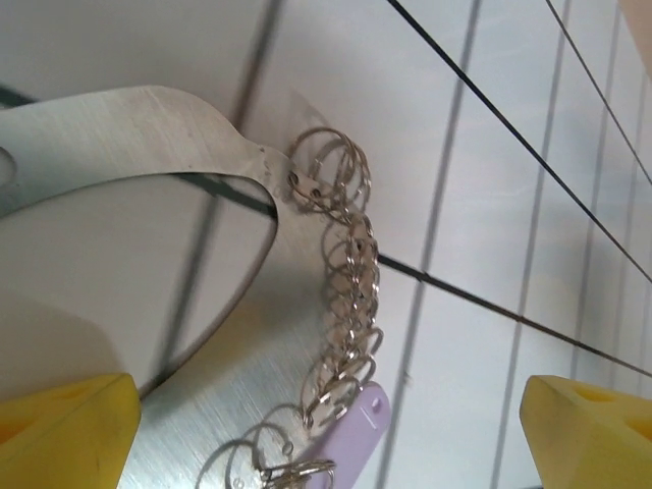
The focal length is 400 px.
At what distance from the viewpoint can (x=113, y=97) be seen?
3.79 inches

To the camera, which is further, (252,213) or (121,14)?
(252,213)

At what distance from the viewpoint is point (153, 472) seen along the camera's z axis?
0.104m

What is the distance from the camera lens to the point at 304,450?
0.135 m

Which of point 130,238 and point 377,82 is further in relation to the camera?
point 377,82

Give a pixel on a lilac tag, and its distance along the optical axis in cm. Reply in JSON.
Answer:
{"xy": [351, 438], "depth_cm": 15.0}

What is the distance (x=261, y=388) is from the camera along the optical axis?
0.124 metres

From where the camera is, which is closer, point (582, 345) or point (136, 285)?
point (136, 285)

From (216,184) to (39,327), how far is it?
5.4 cm

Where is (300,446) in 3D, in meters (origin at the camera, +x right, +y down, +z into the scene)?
(-0.008, 0.067, 0.134)

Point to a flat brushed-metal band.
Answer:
(234,346)

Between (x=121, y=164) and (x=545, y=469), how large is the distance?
0.119 metres

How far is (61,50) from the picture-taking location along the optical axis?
89mm

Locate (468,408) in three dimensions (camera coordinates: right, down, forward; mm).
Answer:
(73, 81, 202)

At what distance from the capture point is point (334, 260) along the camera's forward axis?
14.3 cm

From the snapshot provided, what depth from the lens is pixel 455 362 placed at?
19.4cm

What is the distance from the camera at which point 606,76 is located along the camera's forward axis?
1.090 ft

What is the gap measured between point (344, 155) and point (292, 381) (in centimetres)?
8.0

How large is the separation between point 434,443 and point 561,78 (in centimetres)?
24.9
